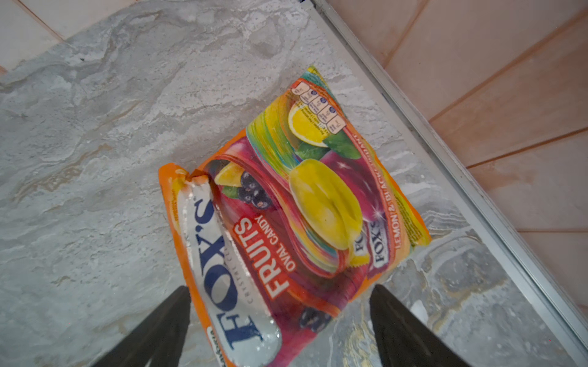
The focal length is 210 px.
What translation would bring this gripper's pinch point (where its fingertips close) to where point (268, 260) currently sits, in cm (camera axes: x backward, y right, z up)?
(-1.3, -0.8, 1.2)

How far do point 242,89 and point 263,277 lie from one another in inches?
5.17

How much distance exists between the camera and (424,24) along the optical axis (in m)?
0.160

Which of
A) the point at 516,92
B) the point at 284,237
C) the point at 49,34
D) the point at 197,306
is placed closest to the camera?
the point at 197,306

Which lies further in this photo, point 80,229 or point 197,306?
point 80,229

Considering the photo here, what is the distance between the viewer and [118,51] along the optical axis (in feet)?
0.567

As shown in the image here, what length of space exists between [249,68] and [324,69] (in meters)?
0.062

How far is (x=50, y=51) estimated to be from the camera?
16.9cm

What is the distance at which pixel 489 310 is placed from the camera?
13.4 cm

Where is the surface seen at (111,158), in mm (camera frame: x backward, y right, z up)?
(-156, -129, 16)

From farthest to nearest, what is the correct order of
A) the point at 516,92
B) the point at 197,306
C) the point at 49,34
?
the point at 49,34, the point at 516,92, the point at 197,306

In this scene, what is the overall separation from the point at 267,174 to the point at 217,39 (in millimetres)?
127

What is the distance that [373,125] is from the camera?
0.159 metres

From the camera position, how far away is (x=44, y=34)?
16.0cm

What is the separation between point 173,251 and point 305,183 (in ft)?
0.334

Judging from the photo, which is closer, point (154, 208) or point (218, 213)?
point (218, 213)

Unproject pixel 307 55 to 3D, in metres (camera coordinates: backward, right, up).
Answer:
(-0.171, 0.021, 0.098)

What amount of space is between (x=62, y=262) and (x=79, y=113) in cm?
10.6

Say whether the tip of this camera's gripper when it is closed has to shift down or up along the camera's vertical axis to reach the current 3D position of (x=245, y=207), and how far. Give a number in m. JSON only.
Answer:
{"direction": "up", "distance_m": 0.036}

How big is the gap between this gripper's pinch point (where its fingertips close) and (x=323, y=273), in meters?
0.025

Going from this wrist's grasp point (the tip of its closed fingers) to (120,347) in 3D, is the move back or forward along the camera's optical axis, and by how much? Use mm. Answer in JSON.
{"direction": "back", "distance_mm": 40}

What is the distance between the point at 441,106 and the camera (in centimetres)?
18.2

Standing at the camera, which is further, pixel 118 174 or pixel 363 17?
pixel 363 17

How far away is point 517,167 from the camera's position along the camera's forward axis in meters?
0.158

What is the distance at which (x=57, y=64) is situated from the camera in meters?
0.172

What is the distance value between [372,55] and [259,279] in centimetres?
22.1

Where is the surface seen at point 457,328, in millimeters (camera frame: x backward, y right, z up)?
(-132, 113, -88)
